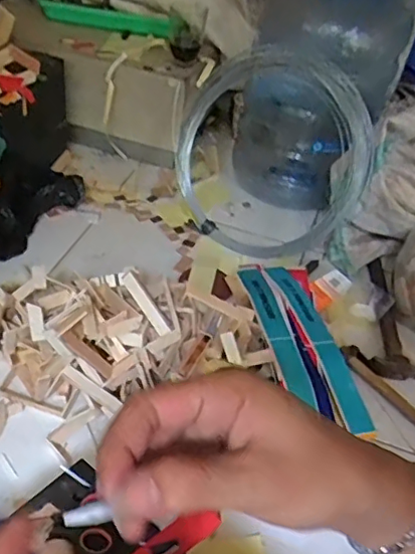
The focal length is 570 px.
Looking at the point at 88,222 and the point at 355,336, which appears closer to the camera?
the point at 355,336

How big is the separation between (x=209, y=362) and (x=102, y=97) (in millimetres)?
616

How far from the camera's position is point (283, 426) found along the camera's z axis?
24.1cm

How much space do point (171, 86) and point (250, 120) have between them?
163 millimetres

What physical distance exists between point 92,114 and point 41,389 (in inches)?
24.81

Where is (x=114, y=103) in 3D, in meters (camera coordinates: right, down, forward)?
(-0.185, -0.330, 1.150)

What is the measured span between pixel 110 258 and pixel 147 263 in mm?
67

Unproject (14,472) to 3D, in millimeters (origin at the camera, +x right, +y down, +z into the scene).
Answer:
(-243, 245, 666)

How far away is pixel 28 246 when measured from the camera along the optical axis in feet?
3.27

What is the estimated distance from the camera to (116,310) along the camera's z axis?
0.77 m

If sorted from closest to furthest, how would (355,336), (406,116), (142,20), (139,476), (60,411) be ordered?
(139,476), (60,411), (355,336), (406,116), (142,20)

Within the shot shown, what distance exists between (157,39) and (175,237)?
36.9 cm

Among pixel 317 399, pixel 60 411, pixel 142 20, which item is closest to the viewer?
pixel 60 411

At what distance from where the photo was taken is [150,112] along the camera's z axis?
1.15m

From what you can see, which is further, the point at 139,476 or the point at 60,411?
the point at 60,411

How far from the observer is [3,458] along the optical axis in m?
0.68

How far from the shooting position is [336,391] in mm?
828

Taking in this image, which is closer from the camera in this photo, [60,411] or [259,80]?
[60,411]

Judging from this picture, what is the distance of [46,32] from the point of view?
117.7 centimetres

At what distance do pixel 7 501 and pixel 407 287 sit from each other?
0.69 m

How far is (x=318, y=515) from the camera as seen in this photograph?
9.10 inches

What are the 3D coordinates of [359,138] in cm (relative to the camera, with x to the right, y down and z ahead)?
(23.3, -20.9, 95.4)

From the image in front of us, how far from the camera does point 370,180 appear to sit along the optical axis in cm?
97.4
